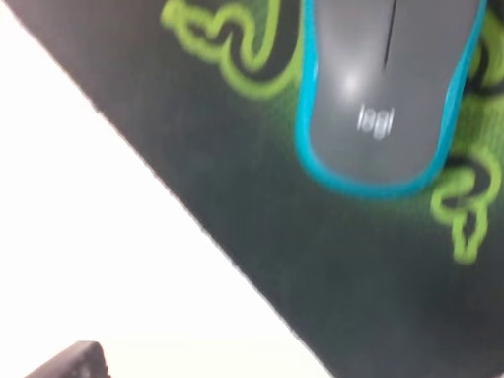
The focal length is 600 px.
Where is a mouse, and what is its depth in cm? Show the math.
Pixel: (390, 84)
Edges: (300, 84), (461, 96)
Apparent size = √((461 − 300)² + (96 − 84)²) = 161 px
Actual size ≈ 5.3 cm
Distance from the camera = focal length × actual size ÷ apparent size = 600 × 5.3 ÷ 161 = 19.8 cm
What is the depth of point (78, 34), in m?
0.227
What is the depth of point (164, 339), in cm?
26.4
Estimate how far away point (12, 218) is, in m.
0.252
